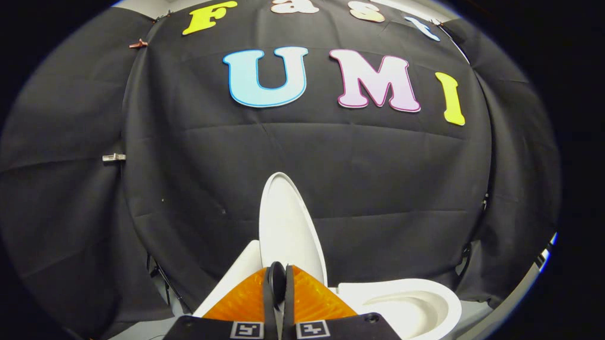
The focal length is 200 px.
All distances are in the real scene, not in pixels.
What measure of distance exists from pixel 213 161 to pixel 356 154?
53.9cm

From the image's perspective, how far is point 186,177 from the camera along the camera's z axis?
703 millimetres

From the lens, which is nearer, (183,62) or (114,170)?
(114,170)

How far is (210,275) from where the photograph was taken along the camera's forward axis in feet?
2.582

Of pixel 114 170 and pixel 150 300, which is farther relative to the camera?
pixel 150 300

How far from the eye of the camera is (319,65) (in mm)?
683

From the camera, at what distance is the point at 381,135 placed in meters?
0.717

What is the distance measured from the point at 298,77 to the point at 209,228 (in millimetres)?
803

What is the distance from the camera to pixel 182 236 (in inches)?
29.49

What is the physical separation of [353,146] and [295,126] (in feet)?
0.753

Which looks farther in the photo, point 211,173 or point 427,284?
point 211,173

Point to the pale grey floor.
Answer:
[148, 336]

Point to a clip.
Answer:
(114,157)

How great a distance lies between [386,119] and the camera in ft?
2.334

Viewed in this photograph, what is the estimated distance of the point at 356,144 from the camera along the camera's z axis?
0.718 metres

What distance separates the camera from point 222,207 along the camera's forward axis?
0.723 meters

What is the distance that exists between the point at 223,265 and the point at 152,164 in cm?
63.5

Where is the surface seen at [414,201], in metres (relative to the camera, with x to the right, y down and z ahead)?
(0.482, 0.136, 0.733)

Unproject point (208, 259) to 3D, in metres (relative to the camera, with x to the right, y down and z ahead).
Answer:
(-0.448, 0.484, 0.766)
